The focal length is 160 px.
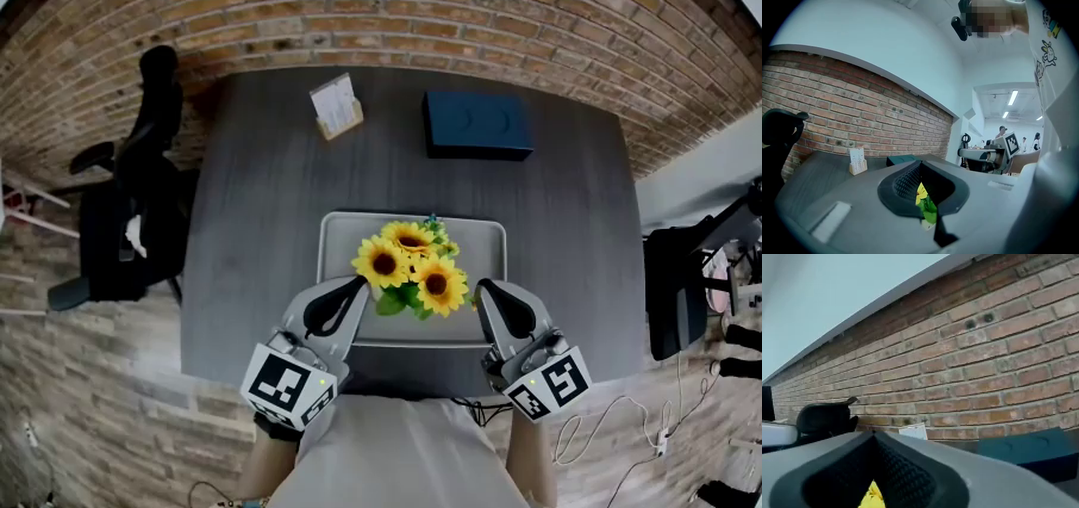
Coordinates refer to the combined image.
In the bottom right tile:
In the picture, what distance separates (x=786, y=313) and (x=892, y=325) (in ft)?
4.390

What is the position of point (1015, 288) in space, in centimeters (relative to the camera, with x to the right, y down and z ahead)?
(35.1, -30.3, 50.8)

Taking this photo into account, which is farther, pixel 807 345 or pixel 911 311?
pixel 807 345

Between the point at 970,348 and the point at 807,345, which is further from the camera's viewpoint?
the point at 807,345

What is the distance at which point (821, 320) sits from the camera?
33.81 inches

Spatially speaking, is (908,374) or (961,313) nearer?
(961,313)

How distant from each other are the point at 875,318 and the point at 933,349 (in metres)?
0.378

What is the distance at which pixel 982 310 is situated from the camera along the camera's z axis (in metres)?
0.577

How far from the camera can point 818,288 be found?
2.809 feet

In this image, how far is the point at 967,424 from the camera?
2.175ft

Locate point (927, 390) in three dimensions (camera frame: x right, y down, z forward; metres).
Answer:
(0.031, 0.042, 0.727)

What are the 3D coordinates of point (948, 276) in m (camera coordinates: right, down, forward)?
(0.133, -0.420, 0.606)

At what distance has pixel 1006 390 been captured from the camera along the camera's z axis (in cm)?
58.2

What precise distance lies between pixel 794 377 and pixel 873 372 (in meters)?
1.249

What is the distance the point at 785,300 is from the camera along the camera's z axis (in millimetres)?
1209

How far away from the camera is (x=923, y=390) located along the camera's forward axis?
73.7 cm

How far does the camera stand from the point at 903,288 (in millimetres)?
603

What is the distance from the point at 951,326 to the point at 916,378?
267 millimetres

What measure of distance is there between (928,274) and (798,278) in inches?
52.29

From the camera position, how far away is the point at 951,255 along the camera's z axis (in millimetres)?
472

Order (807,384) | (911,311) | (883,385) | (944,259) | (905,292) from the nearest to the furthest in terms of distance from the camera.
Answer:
(944,259), (905,292), (911,311), (883,385), (807,384)

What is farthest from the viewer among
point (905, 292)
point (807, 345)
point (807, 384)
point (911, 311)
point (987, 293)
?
point (807, 384)

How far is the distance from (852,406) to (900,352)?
1.666 ft
